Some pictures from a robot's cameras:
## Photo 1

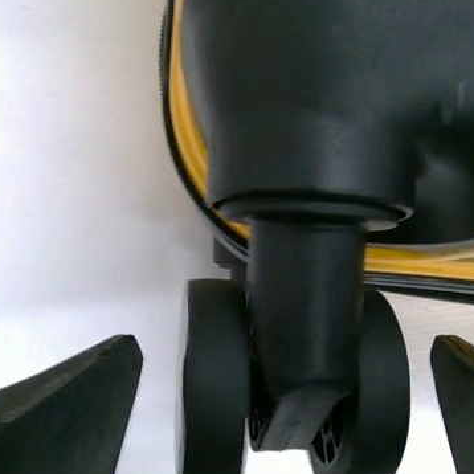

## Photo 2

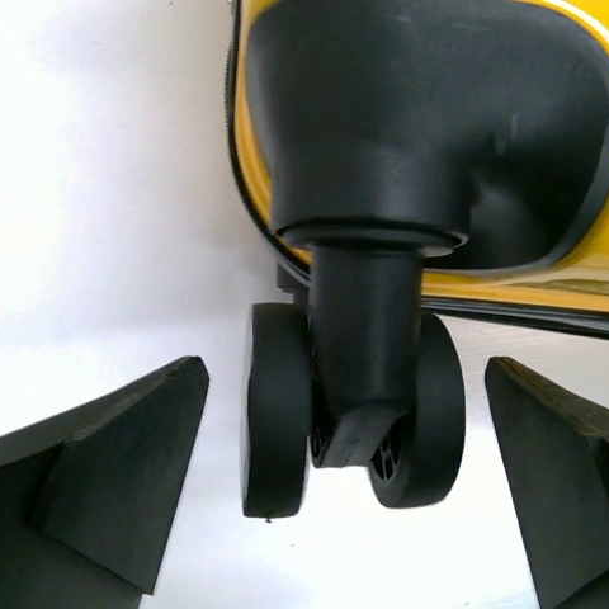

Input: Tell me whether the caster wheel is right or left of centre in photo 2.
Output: right
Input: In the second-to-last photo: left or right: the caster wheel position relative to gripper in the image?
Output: right
